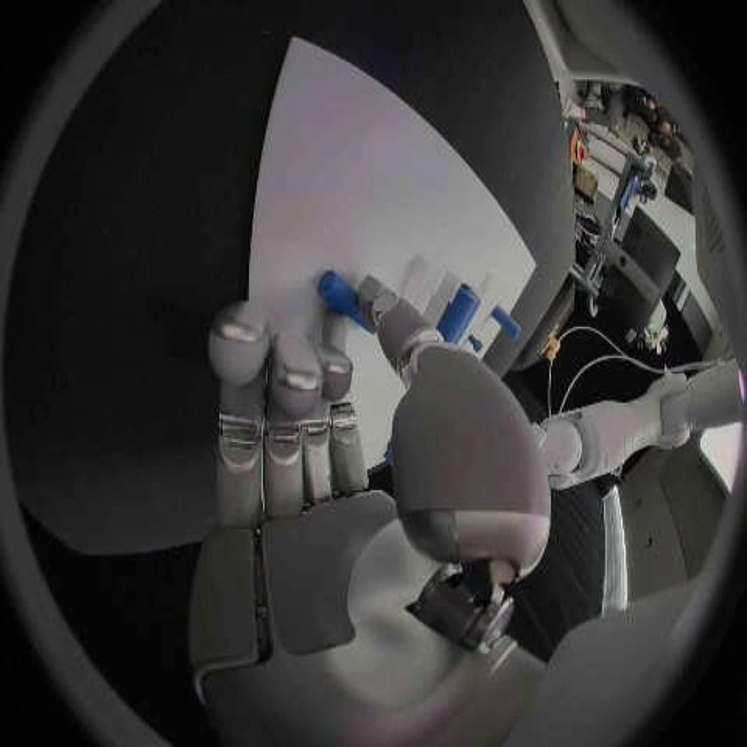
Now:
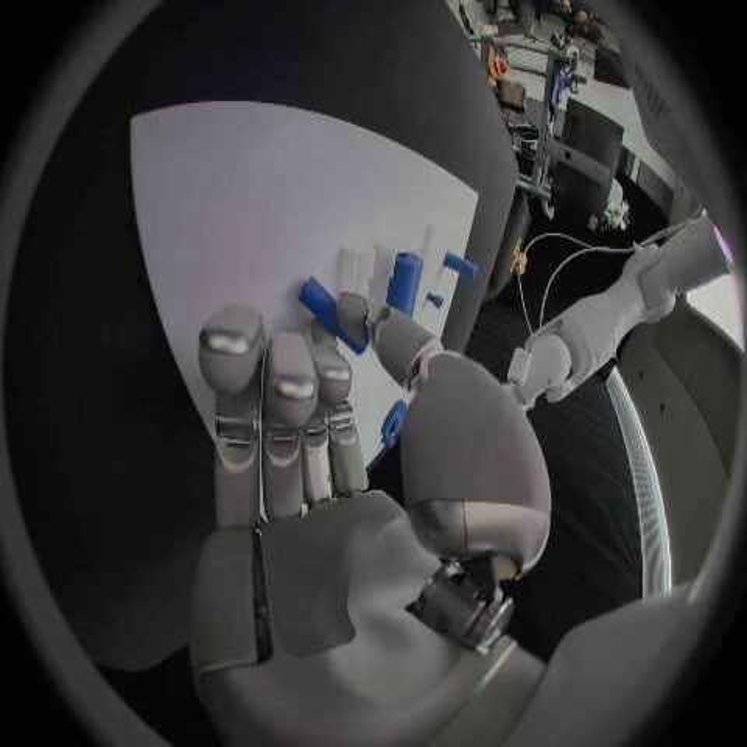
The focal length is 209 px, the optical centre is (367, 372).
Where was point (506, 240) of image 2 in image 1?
[546, 320]
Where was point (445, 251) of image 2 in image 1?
[496, 303]
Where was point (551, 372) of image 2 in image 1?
[560, 458]
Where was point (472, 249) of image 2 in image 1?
[520, 311]
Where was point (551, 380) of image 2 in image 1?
[558, 466]
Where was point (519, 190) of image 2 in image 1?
[570, 277]
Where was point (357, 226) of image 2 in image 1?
[434, 243]
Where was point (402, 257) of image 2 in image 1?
[464, 289]
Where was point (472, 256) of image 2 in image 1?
[519, 316]
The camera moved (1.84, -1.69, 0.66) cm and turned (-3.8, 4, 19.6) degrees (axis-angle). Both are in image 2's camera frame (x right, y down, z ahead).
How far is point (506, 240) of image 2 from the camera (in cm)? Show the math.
In image 1: (546, 320)
Lens distortion: too large to triangulate
Depth ≈ 108.3 cm
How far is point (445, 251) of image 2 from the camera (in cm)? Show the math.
In image 1: (496, 303)
Lens distortion: too large to triangulate
Depth ≈ 25.2 cm
